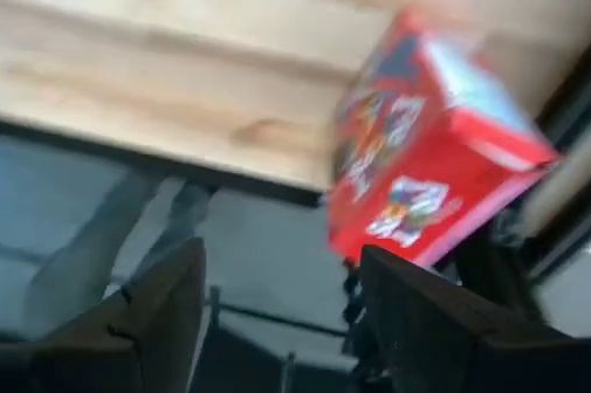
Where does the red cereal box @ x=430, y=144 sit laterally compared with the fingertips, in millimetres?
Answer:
That's 48 millimetres right.
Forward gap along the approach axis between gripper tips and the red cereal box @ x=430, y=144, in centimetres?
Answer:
Estimated 2.5 centimetres.
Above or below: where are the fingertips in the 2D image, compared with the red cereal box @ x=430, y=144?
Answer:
The fingertips appear below the red cereal box @ x=430, y=144 in the 2D image.
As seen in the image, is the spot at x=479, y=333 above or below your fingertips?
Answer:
In the image, the spot at x=479, y=333 is below the fingertips.
